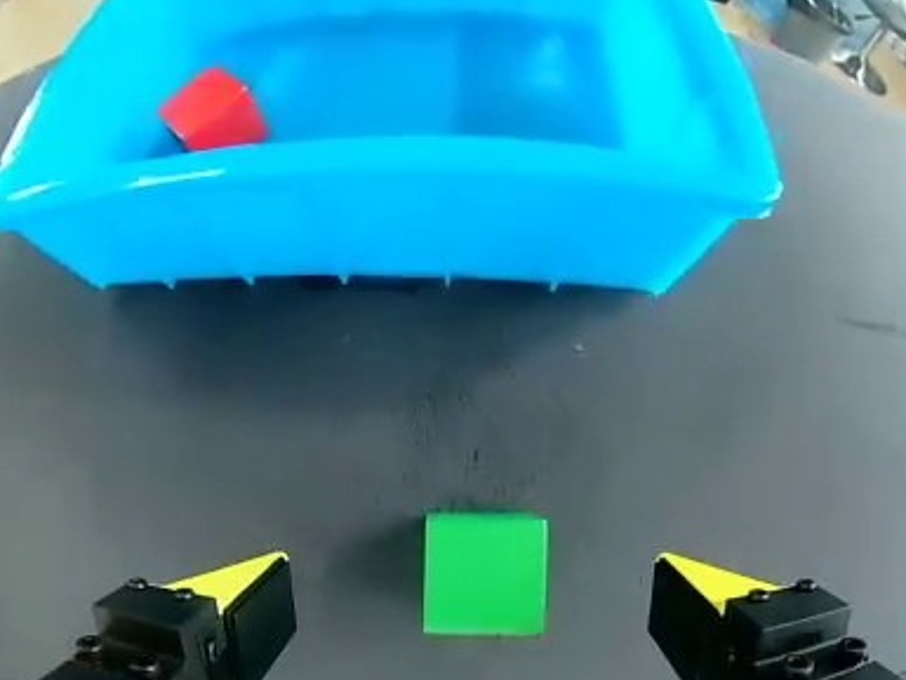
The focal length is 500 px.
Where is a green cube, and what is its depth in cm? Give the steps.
Position in the image: (485, 570)
Edges: (422, 575), (547, 575)
Span in pixels = 547 − 422 = 125 px
True span ≈ 3.0 cm
Distance = focal length × true span / span in pixels = 500 × 3.0 / 125 = 12.0 cm
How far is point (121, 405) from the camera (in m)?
0.144
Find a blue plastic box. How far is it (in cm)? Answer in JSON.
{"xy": [401, 217], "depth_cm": 11.9}
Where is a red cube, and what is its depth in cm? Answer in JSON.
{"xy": [212, 109], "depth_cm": 13.8}
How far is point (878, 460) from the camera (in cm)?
15.9
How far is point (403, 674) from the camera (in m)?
0.133
